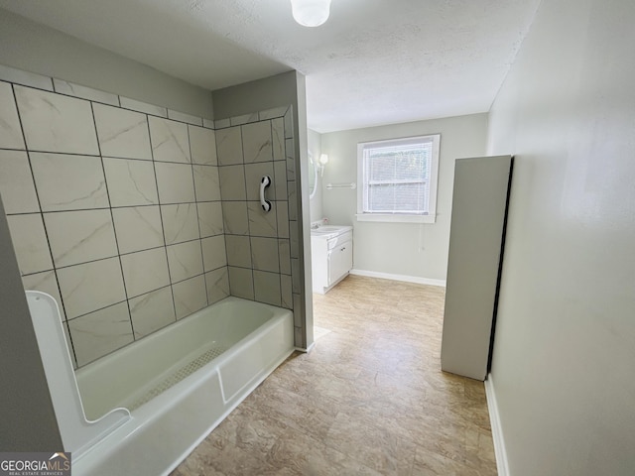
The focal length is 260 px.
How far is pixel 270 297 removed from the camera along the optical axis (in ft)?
7.36

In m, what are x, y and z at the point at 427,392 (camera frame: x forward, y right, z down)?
(1.72, 0.73, 1.03)

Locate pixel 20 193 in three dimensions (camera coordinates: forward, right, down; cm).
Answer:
(124, -143, -21)

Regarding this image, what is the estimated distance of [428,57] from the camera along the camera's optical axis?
5.57 ft

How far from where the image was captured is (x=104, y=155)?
5.02 feet

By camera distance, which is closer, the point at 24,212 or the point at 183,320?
the point at 24,212

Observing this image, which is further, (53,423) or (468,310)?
(468,310)

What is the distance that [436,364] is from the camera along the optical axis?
6.51 feet

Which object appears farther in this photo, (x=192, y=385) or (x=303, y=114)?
(x=303, y=114)

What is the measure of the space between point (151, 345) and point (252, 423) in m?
0.90

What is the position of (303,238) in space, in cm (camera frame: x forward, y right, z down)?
(201, -11, 0)

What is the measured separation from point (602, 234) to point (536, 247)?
0.48 m

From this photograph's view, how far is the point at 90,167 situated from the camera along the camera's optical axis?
4.84 feet

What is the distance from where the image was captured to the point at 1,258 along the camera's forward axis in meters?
0.43

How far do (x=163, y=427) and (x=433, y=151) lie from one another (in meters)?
3.63

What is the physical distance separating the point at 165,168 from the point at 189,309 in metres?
1.12

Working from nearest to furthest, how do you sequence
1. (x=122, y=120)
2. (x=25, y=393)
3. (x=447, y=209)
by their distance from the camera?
1. (x=25, y=393)
2. (x=122, y=120)
3. (x=447, y=209)

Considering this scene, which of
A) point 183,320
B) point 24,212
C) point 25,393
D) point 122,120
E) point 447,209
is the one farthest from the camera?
point 447,209

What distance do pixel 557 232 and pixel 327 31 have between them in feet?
4.70

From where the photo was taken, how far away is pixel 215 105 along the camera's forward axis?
2.17 m

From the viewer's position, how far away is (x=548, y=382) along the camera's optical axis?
822 millimetres

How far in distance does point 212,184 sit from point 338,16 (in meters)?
1.53

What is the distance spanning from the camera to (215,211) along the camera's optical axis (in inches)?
89.4
